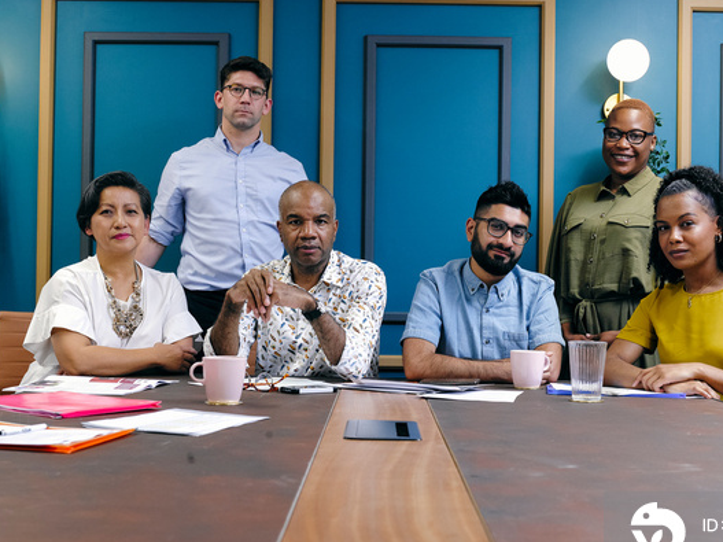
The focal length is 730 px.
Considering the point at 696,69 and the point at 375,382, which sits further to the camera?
the point at 696,69

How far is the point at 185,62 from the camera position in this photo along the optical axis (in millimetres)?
3561

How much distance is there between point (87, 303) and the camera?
224 cm

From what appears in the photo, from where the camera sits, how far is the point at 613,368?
1.98 meters

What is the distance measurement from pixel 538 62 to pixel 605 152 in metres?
0.65

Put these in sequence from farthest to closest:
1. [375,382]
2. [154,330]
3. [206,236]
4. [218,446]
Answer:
[206,236] → [154,330] → [375,382] → [218,446]

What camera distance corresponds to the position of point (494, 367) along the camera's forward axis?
2014mm

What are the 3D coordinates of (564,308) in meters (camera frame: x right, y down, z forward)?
(0.87, 0.16, 3.11)

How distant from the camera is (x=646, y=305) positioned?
7.13ft

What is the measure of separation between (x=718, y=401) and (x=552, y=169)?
2100 mm

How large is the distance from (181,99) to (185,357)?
187 cm

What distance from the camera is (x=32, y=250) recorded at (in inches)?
142

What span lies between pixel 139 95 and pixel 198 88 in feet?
0.93

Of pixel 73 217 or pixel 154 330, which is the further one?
pixel 73 217

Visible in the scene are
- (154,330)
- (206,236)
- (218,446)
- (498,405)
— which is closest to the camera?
(218,446)

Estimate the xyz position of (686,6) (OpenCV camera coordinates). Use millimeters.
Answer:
(1564, -1273, 3505)

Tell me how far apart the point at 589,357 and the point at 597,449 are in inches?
21.6

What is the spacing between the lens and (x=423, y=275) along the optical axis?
8.37ft

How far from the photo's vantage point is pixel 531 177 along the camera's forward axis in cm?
353

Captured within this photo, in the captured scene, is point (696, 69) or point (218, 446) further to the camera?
point (696, 69)

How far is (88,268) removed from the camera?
2339 millimetres

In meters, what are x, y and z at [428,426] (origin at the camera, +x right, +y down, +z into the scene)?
(0.11, 0.25, 1.17)

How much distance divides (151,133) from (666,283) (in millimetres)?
2444
